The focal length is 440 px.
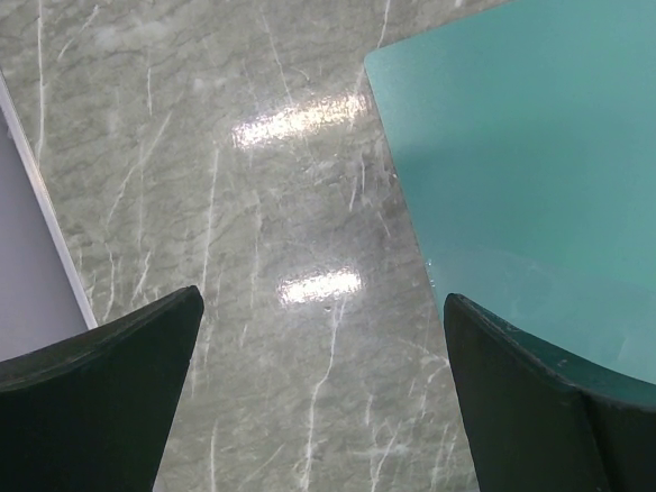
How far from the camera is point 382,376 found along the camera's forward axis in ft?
1.119

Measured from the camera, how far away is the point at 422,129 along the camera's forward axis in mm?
299

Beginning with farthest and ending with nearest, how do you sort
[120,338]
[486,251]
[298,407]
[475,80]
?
[298,407] → [486,251] → [475,80] → [120,338]

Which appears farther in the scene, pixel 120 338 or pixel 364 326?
pixel 364 326

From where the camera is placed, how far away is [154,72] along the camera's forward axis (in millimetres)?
301

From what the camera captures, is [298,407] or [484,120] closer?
[484,120]

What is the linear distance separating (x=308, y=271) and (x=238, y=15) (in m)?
0.180

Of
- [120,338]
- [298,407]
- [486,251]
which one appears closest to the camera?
[120,338]

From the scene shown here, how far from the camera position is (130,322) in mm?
110

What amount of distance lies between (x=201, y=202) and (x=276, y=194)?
55 millimetres

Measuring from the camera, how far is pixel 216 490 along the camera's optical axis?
0.373 meters

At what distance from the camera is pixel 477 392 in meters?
0.113

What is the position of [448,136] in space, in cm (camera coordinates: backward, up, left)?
(-29.9, 7.5, -8.3)

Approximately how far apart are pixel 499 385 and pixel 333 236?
0.743 ft

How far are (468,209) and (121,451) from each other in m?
0.266

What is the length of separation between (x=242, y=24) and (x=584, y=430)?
302mm

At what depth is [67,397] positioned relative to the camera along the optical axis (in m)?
0.079

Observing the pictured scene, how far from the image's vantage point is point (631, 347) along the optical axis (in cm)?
32.4

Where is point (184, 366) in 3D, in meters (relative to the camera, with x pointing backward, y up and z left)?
(-0.139, -0.038, 0.045)

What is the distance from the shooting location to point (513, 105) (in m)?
0.292

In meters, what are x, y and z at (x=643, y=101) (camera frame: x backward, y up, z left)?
(-0.287, 0.096, -0.211)

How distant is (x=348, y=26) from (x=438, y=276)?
7.20 inches
